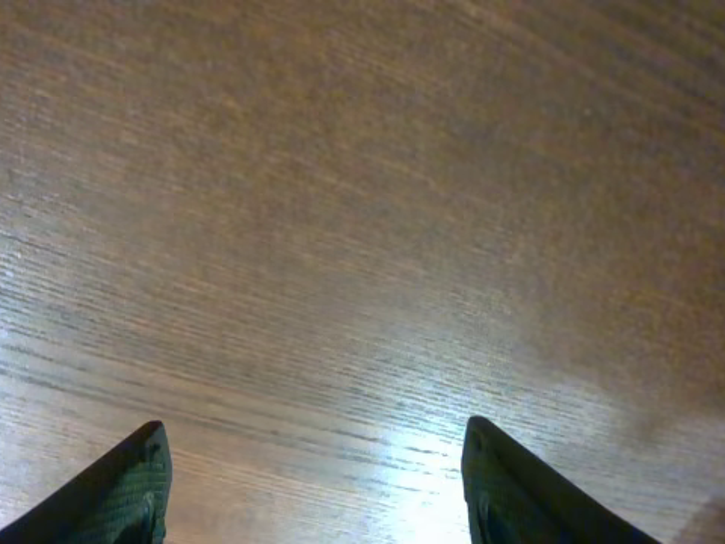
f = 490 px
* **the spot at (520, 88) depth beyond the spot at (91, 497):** 92 millimeters
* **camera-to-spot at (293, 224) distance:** 161 millimeters
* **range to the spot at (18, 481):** 186 millimeters
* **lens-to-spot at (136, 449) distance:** 77 millimeters
